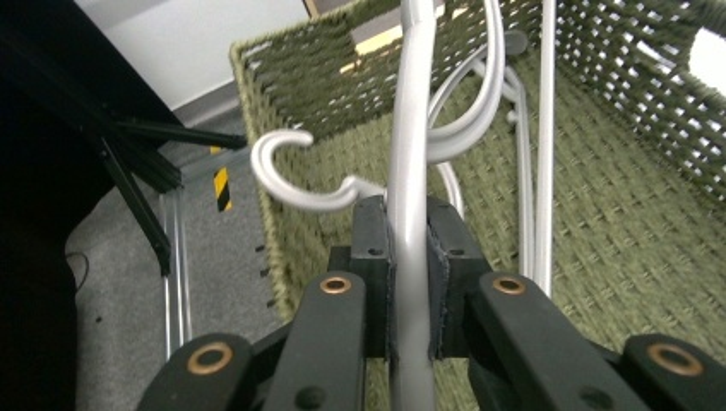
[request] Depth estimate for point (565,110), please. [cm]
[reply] Relative to the camera, point (565,110) sits at a depth of 30.5 cm.
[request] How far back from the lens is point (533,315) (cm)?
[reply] The distance from the camera to point (533,315) is 6.3 cm.
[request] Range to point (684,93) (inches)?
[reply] Point (684,93) has a depth from the camera of 8.9 in.
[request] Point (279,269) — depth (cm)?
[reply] Looking through the camera, point (279,269) is about 16.4 cm away.
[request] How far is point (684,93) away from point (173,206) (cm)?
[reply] Going straight from point (684,93) to point (173,206) covers 129.0 cm.
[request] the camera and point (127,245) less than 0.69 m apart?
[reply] nope
